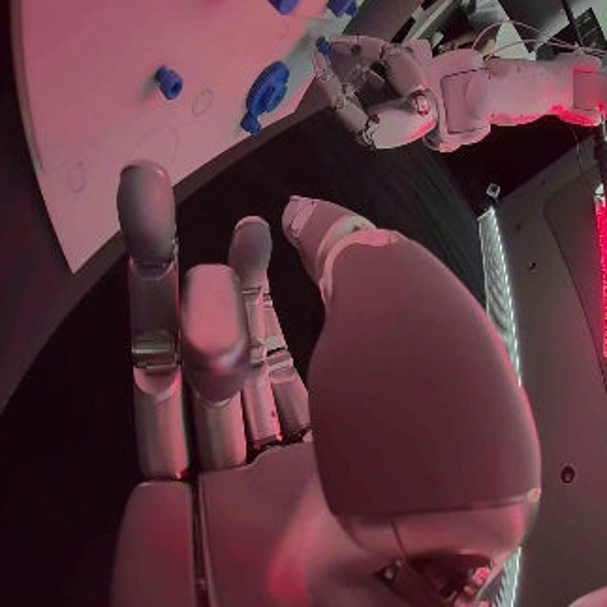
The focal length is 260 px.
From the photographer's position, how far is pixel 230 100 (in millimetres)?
221

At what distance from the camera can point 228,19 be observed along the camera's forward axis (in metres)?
0.129

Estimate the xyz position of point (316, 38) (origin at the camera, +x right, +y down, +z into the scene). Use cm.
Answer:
(1.1, -26.4, 24.9)

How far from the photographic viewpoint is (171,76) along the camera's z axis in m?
0.112

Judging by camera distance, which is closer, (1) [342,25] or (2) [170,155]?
(2) [170,155]

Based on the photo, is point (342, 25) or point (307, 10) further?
point (342, 25)

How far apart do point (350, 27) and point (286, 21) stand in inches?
7.78

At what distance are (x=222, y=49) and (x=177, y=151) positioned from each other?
90mm

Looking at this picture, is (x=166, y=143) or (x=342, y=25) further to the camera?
(x=342, y=25)

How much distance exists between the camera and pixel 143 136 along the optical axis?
15.3 centimetres

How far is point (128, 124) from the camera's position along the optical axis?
0.428 feet

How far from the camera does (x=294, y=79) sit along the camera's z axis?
304 mm

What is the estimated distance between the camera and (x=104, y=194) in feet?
0.506

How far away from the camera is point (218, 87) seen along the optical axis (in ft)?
0.616

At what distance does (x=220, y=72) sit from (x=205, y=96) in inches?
0.84

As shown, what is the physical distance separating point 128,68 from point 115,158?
0.193 feet

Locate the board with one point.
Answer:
(109, 12)

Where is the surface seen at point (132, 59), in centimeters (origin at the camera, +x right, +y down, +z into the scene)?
(-9.6, -10.4, 9.6)
